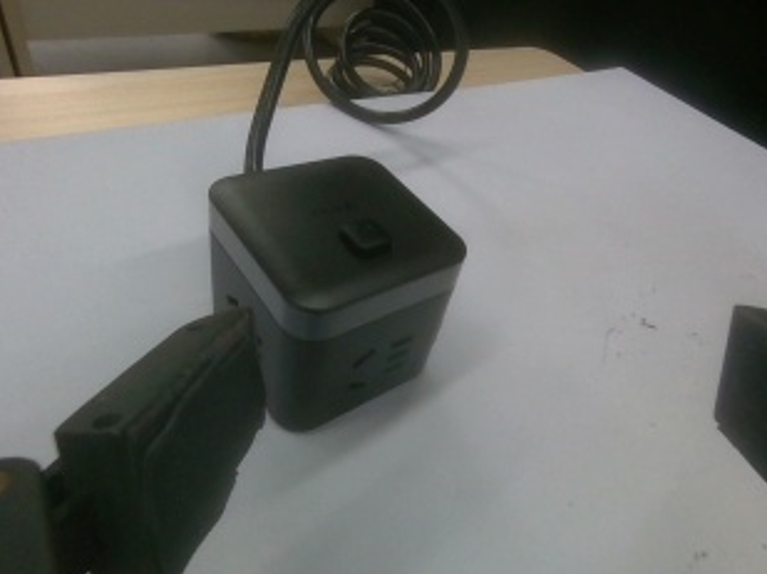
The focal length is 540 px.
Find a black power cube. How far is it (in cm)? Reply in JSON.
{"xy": [336, 279], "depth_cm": 13.8}
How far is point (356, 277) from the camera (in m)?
0.141
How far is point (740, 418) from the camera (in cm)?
8.0
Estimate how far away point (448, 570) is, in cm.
15.0
